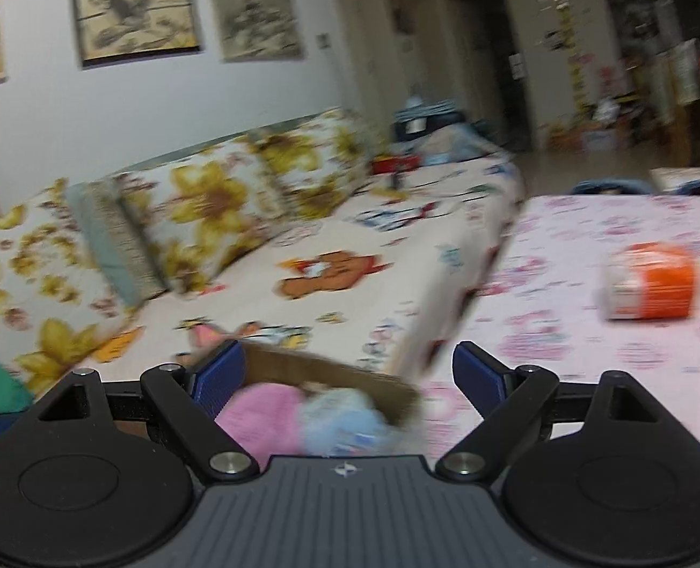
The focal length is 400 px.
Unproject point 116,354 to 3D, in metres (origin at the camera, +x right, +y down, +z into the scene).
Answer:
(-0.465, 0.150, 0.693)

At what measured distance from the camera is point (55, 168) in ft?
2.792

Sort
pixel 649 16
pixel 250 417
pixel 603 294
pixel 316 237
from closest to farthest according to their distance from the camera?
pixel 250 417 < pixel 603 294 < pixel 316 237 < pixel 649 16

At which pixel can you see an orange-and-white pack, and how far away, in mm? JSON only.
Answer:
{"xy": [649, 281], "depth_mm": 346}

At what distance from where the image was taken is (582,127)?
301.1 centimetres

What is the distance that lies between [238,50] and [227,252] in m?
0.920

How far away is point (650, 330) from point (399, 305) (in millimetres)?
457

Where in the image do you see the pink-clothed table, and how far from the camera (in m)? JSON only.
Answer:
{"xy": [639, 340], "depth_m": 0.342}

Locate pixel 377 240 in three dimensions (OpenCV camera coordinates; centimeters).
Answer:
(7.5, -12.0, 108.4)

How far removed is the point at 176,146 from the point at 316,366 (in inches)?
46.65

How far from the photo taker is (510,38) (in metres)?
3.461

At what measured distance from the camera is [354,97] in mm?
2049

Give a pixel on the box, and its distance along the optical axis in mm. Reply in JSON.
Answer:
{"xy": [334, 375], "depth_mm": 282}

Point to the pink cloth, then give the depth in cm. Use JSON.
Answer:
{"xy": [264, 415], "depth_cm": 20.9}

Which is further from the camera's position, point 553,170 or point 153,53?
point 553,170

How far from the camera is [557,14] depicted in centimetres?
265.0

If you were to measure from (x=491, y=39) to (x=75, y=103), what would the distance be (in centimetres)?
420.2

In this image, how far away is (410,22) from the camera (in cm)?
267.4

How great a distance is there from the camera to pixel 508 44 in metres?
3.508

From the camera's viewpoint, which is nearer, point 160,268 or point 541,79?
point 160,268

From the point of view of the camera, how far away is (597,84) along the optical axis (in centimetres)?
278.6
